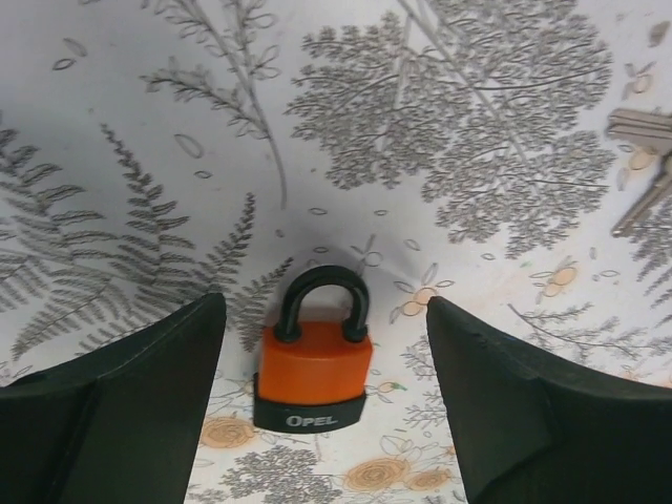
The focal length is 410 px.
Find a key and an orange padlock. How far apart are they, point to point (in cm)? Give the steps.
Key: at (662, 188), depth ≈ 14.9 cm
Orange padlock: at (313, 368), depth ≈ 15.0 cm
Offset in the image plane ≈ 14.4 cm
Depth offset = 15.0 - 14.9 = 0.1 cm
Straight-line distance = √(offset in the image plane² + depth offset²) = √(14.4² + 0.1²) = 14.4 cm
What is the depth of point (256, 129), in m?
0.12
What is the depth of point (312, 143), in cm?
12.1
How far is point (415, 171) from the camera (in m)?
0.13
